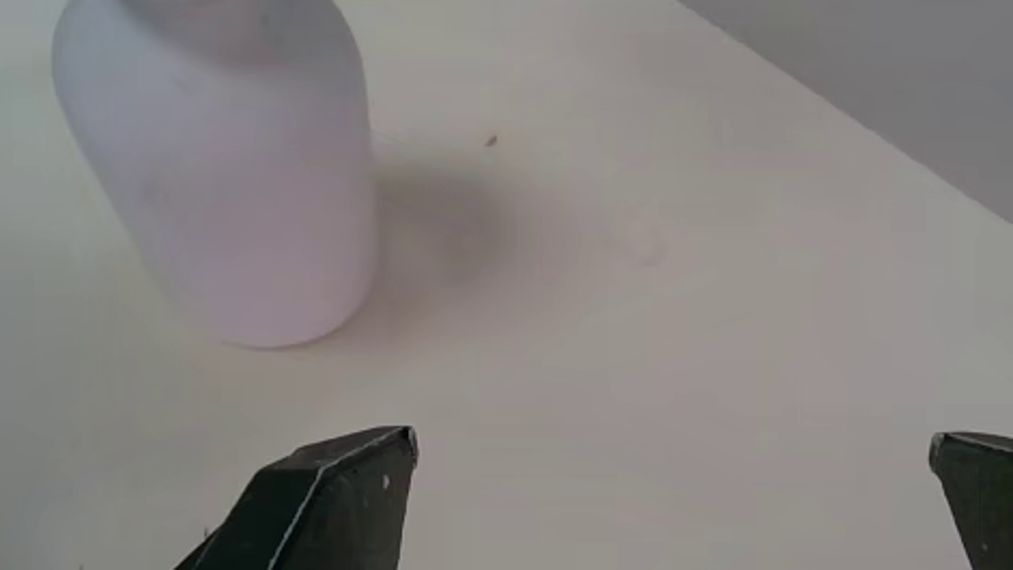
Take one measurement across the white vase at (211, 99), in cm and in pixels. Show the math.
Physical size ≈ 7.6 cm
Edges: (93, 166), (346, 23)
Size in pixels = √((346 - 93)² + (166 - 23)²) = 291 px
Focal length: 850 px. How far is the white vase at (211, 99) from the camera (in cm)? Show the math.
Distance from the camera = focal length · physical size / size in pixels = 850 · 7.6 / 291 = 22.2 cm
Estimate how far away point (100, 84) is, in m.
0.204
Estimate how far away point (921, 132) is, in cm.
41.6
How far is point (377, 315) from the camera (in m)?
0.318
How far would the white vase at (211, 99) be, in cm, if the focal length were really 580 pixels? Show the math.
Distance from the camera = focal length · physical size / size in pixels = 580 · 7.6 / 291 = 15.1 cm
